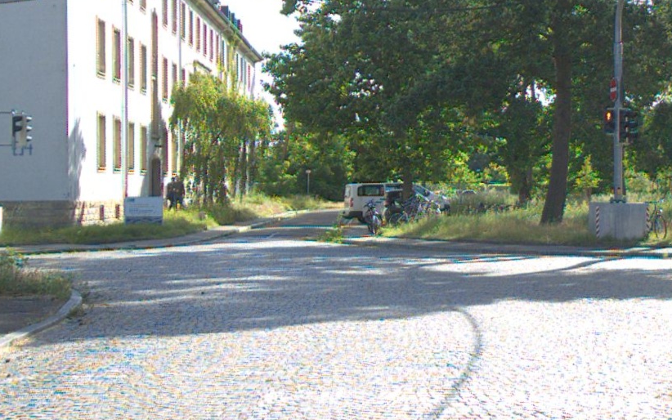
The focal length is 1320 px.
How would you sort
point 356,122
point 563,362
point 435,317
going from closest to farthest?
point 563,362 → point 435,317 → point 356,122

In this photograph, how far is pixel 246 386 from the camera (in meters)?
10.6

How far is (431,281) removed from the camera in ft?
72.7

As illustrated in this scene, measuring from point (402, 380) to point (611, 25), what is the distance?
2814 centimetres

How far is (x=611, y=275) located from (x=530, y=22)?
671 inches

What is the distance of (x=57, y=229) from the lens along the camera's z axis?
46.0 m

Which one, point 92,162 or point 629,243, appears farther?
point 92,162

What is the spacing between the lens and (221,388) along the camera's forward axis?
10.4 metres

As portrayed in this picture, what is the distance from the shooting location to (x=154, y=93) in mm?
64049

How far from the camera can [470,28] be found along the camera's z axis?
41360 millimetres

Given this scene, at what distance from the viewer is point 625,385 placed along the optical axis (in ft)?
34.4

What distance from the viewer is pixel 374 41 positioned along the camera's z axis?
5197 cm

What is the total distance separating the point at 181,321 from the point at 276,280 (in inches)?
271

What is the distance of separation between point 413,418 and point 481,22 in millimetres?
33452

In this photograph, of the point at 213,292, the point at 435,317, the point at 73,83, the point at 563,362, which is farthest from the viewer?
the point at 73,83

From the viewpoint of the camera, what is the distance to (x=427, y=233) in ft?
129

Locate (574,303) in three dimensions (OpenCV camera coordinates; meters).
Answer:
(3.20, 1.20, 17.58)

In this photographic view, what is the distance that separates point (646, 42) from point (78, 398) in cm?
2908

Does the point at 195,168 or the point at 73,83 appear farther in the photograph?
the point at 195,168

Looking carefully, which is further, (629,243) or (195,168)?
(195,168)

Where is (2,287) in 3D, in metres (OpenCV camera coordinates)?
(-4.48, 0.99, 18.27)

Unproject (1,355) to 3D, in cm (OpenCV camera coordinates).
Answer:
(-328, 137, 1336)

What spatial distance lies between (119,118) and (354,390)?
46.0m
